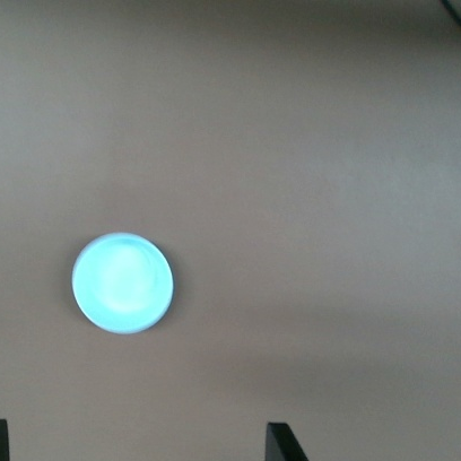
[INFO] gripper move toward the blue bowl @ (123,283): 45 millimeters to the left, 1 millimeter up, 399 millimeters forward.
